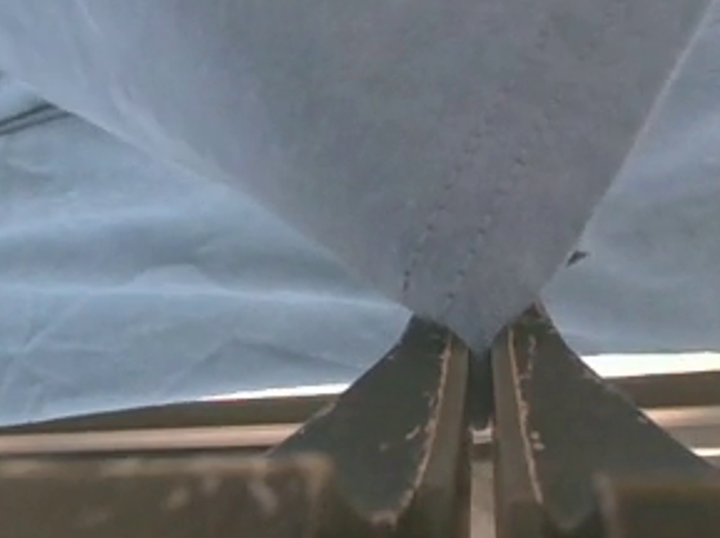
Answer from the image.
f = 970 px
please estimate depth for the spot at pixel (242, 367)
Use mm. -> 331 mm
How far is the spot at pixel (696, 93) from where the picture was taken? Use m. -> 0.218 m
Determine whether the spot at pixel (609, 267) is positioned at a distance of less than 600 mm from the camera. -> Yep
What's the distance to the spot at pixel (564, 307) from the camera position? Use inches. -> 10.3 in
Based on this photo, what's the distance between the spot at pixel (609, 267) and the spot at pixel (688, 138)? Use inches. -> 1.8 in
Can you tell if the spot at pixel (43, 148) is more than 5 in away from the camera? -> Yep
